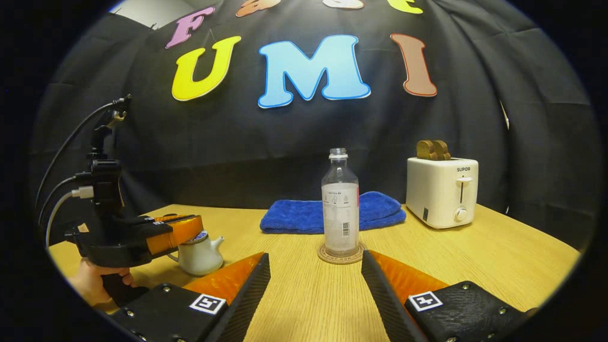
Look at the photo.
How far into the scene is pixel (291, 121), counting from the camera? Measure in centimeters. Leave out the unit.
55.6
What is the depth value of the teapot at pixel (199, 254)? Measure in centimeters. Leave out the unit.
23.1
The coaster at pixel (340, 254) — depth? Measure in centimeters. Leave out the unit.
28.7
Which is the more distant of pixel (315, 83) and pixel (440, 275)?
pixel (315, 83)
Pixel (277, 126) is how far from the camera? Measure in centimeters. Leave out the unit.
56.1
